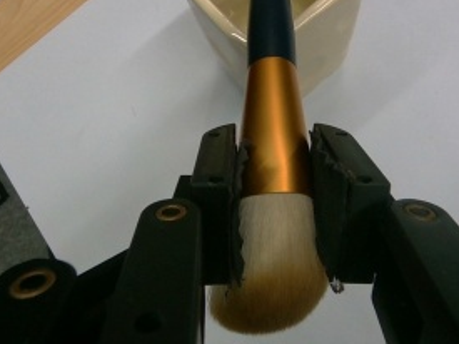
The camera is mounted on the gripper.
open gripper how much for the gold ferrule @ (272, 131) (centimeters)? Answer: It's about 1.8 cm across.
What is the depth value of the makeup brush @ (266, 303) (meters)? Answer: I'd say 0.081 m.
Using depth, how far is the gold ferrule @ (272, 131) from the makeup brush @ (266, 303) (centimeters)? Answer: Close to 4.3 cm.
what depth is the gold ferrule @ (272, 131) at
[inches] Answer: It's roughly 3.9 in from the lens.
